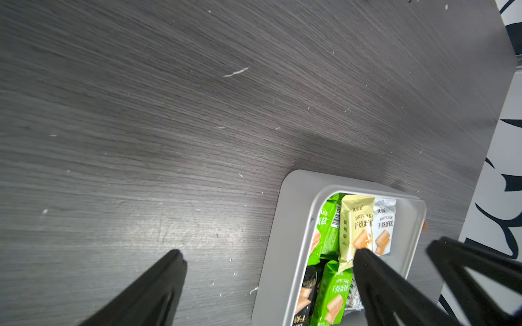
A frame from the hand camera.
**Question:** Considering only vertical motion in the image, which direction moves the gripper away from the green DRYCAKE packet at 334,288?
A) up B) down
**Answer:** A

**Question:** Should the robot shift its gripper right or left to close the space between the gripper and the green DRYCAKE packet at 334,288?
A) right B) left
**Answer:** A

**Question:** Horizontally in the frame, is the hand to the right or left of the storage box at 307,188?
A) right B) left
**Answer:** B

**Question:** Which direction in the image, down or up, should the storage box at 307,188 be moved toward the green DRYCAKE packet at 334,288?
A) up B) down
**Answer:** B

